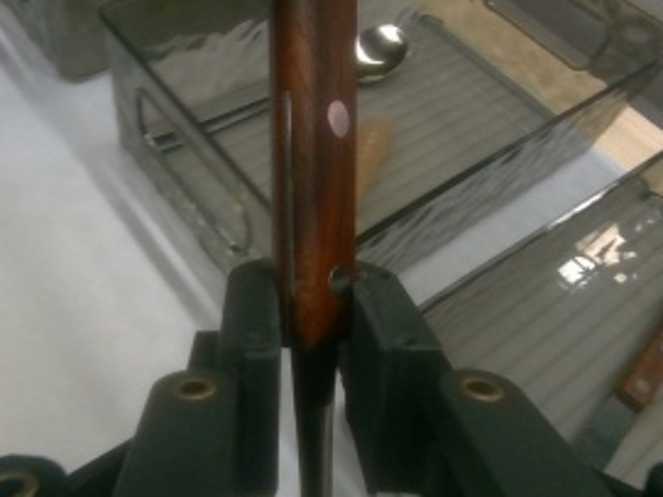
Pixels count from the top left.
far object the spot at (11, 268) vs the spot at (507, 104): spot at (507, 104)
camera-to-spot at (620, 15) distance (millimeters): 324
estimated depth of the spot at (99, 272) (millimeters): 233
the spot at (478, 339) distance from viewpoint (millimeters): 261
